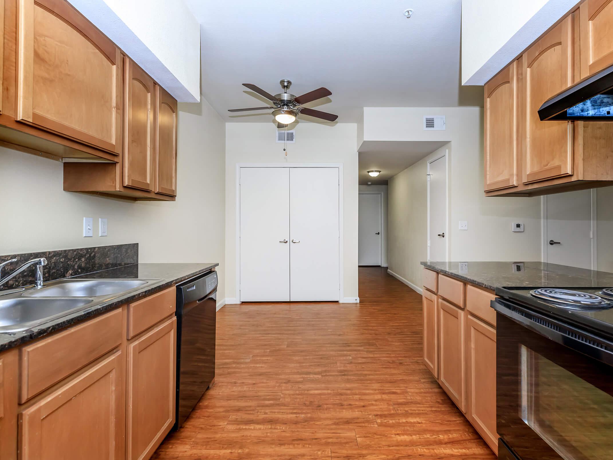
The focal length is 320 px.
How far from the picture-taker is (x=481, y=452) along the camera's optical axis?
5.07 feet

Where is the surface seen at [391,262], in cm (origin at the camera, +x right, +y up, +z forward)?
(200, -75, 735)

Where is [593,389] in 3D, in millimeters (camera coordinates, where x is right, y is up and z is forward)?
(803, -446, 851)

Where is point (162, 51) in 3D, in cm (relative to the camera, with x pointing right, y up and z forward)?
(-83, 103, 188)

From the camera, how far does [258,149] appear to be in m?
4.69

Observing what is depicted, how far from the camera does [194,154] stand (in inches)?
145

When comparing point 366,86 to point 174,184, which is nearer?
point 174,184

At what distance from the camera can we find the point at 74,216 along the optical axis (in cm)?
191

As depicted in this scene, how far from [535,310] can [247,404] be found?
1.72 metres

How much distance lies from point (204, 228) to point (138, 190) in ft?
6.52

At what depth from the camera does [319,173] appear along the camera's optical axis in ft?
15.3

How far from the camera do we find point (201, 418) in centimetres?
190

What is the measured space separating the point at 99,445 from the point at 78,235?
1248mm

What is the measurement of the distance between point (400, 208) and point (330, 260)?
2.59 metres

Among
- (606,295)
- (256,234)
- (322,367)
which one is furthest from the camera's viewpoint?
(256,234)

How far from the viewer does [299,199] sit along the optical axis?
4705 mm

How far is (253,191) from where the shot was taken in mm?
4725

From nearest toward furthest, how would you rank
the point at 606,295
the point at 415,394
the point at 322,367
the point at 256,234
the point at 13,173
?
the point at 606,295
the point at 13,173
the point at 415,394
the point at 322,367
the point at 256,234

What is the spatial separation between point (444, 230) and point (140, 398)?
387cm

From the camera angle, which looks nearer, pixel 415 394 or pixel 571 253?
pixel 415 394

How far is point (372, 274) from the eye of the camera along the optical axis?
24.0 ft

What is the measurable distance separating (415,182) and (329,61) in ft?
10.4

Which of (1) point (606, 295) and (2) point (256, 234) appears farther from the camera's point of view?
(2) point (256, 234)
